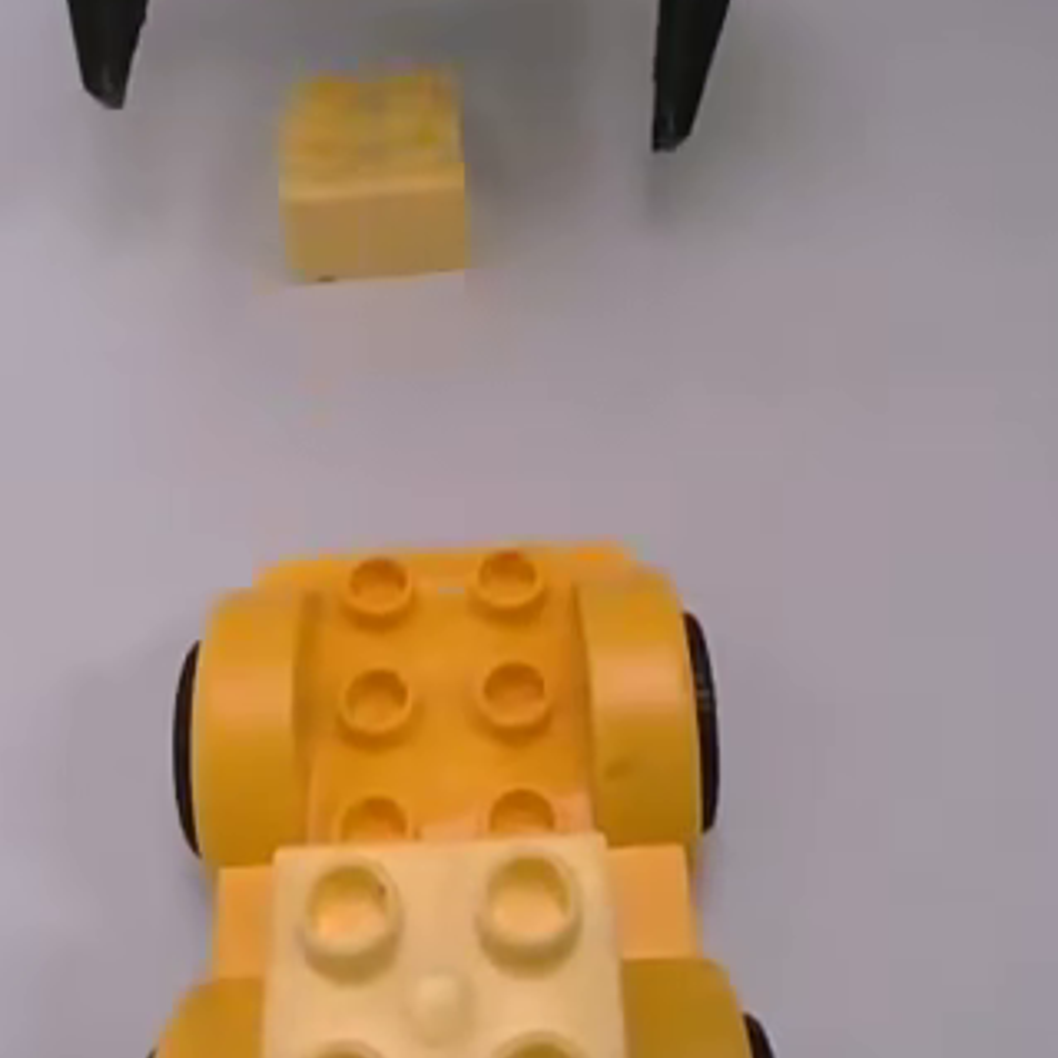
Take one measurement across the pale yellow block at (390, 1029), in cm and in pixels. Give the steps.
Physical size ≈ 3.2 cm
Edge pixels: (263, 1029), (625, 1029)
Apparent size = 625 - 263 = 362 px
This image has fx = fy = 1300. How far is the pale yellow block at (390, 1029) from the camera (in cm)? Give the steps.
Distance = focal length × physical size / apparent size = 1300 × 3.2 / 362 = 11.5 cm
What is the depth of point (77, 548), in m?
0.196
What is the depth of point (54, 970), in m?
0.154
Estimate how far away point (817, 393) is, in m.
0.212
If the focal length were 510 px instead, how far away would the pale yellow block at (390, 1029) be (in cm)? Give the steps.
Distance = focal length × physical size / apparent size = 510 × 3.2 / 362 = 4.5 cm
